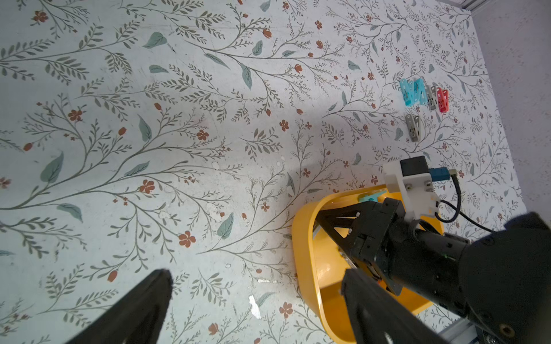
Query: The shallow yellow plastic storage box located at (322, 265) right of the gripper?
Result: yes
Query: How far does the hand have to reach forward to get level with the shallow yellow plastic storage box located at (322, 265), in millimetres?
Result: 136
